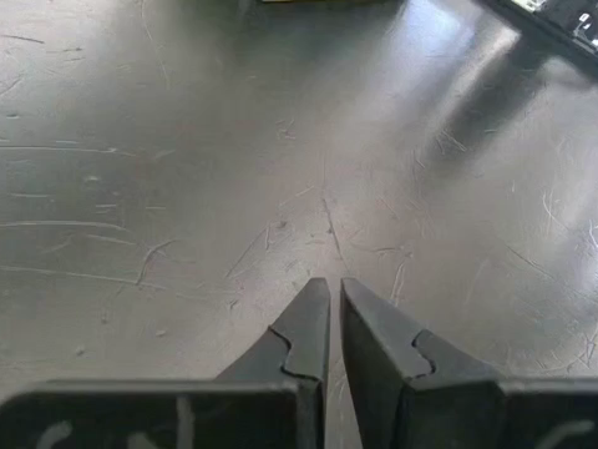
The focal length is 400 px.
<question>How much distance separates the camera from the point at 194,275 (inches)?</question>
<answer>5 in</answer>
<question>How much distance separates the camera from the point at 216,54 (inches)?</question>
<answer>9 in</answer>
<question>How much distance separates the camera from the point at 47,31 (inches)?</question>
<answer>7 in</answer>
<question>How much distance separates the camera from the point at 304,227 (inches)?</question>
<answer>7 in</answer>
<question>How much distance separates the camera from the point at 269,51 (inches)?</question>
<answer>10 in</answer>
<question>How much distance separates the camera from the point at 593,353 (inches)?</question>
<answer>8 in</answer>
